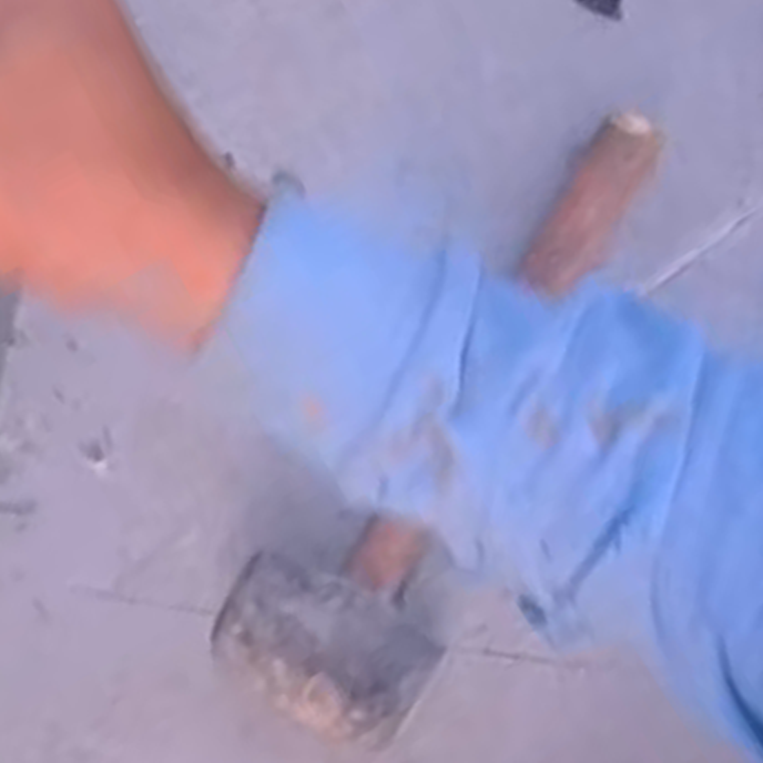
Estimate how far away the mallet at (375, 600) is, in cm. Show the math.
Edges: (627, 112), (314, 733)
Actual size ≈ 32.4 cm
Apparent size = √((627 - 314)² + (733 - 112)²) = 695 px
Focal length ≈ 1440 px
Distance from the camera = focal length × actual size / apparent size = 1440 × 32.4 / 695 = 67.1 cm
